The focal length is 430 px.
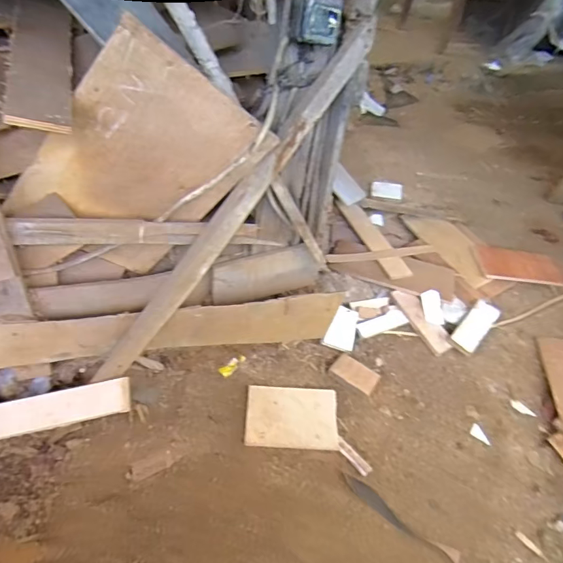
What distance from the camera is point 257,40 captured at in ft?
2.519

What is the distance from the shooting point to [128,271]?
0.811 metres

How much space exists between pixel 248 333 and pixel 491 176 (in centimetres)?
113.6

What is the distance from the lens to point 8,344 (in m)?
0.691

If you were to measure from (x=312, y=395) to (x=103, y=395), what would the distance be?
0.400 metres

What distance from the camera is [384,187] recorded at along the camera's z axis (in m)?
1.376

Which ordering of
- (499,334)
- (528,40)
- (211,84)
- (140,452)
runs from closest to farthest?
(211,84) < (140,452) < (499,334) < (528,40)

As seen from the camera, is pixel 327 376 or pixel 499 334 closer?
pixel 327 376

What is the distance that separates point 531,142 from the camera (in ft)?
5.756

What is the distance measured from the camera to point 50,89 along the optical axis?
53.9 cm

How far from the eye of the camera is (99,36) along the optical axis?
55.1 cm

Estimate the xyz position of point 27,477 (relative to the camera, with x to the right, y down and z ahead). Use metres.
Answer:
(-0.439, 0.338, 0.749)

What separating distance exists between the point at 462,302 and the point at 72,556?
93.5cm

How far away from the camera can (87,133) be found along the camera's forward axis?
597 millimetres

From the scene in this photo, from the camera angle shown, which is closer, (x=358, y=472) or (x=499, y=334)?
(x=358, y=472)

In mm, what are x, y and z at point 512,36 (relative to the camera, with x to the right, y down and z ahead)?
(1188, -1262, 2233)

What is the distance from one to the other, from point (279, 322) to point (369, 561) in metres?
0.428

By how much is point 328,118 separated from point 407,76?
5.416ft

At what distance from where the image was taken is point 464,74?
2.144 m

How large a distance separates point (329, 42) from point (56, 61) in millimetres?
368

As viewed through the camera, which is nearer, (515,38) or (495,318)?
(495,318)

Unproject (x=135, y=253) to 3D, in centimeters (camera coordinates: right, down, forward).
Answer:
(-26.2, -5.0, 77.8)

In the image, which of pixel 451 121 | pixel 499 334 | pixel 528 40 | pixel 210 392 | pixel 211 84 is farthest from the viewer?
pixel 528 40
